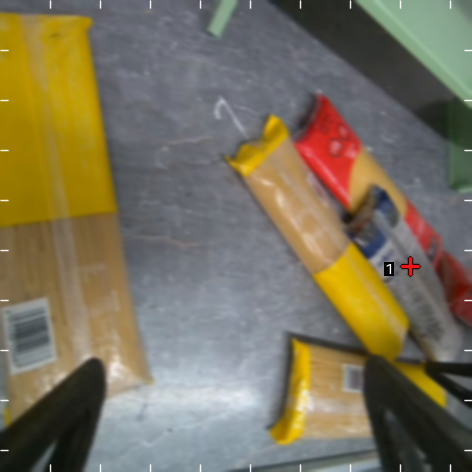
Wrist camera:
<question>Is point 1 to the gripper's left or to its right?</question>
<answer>Right, no doubt.</answer>
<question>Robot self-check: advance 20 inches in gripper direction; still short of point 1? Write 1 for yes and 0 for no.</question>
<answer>0</answer>
